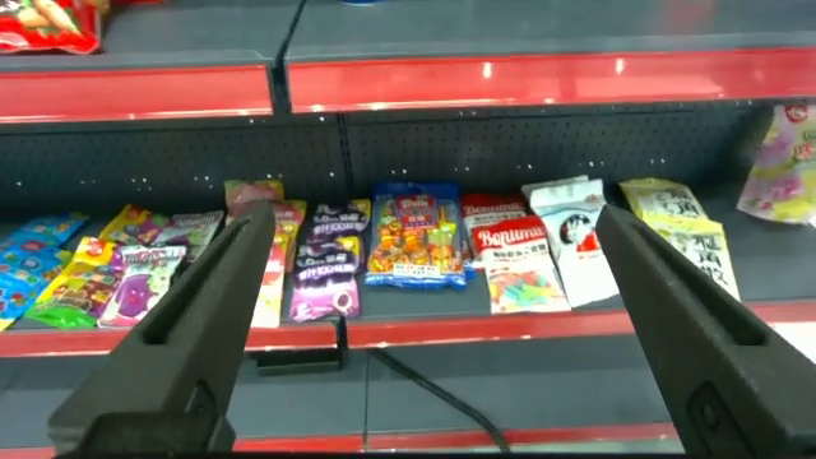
the flat snack packets width	6 inches
the flat snack packets depth (from camera)	27 inches
